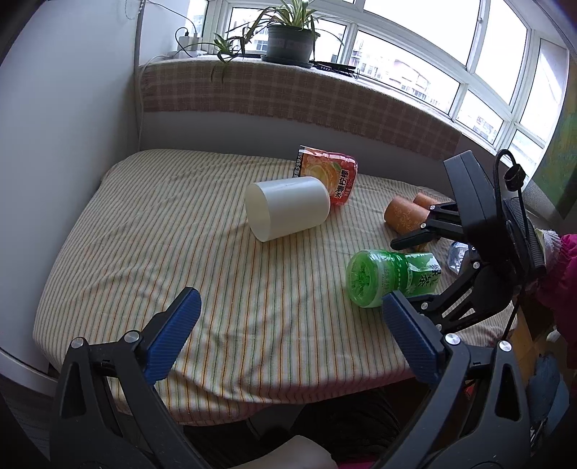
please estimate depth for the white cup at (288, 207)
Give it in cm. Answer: The camera is 25.5 cm from the white cup at (288, 207).
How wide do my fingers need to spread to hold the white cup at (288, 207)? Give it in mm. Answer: Best guess: 67 mm.
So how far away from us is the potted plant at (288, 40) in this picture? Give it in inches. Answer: That's 16.6 in.
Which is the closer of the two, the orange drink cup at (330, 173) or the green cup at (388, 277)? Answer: That's the green cup.
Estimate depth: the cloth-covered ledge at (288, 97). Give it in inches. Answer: Approximately 17.9 in.
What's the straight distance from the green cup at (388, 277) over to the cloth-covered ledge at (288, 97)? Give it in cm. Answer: About 44.5 cm, straight-line.
